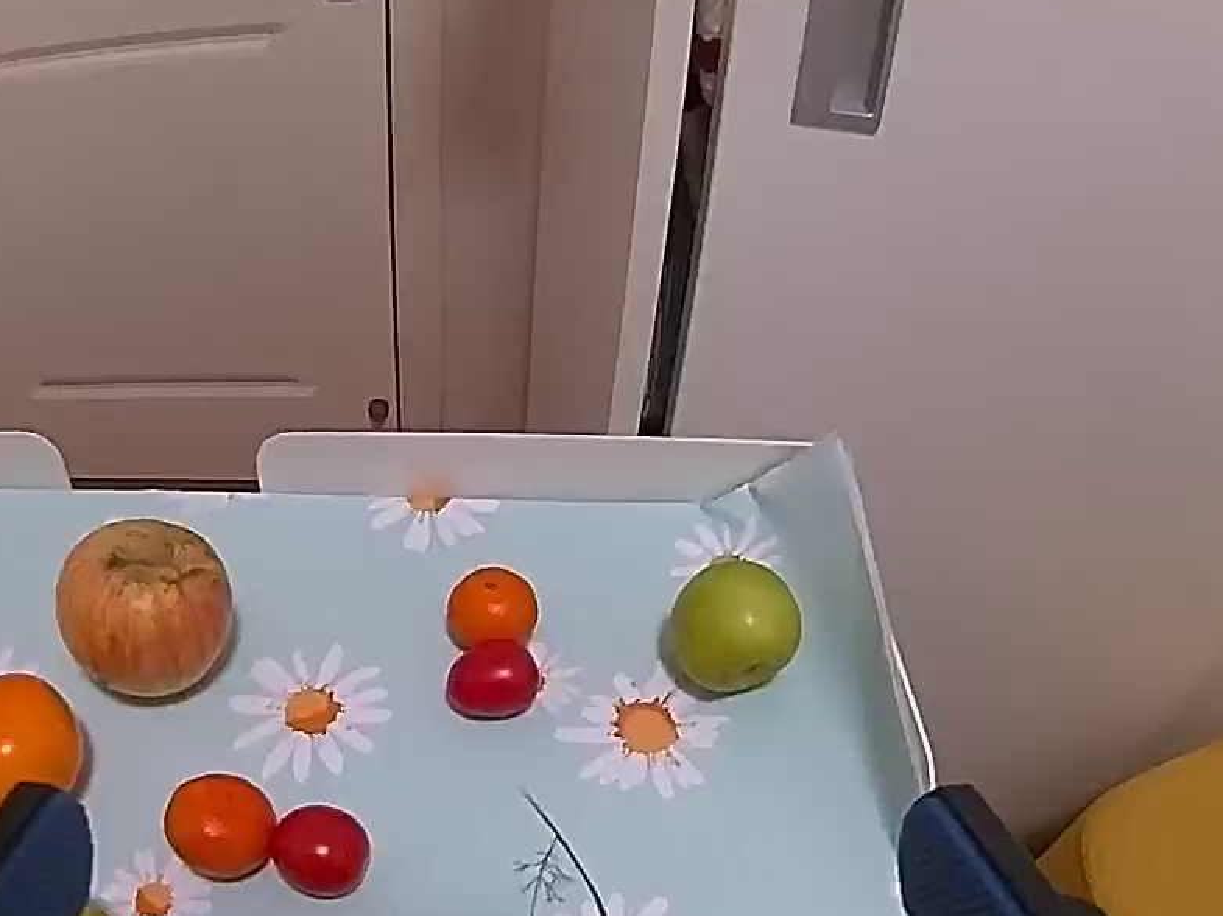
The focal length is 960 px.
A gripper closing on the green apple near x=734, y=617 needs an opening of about 5.5 centimeters.
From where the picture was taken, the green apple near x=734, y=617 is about 35.7 centimeters away.
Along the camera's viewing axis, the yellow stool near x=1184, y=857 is 64.2 centimeters out.
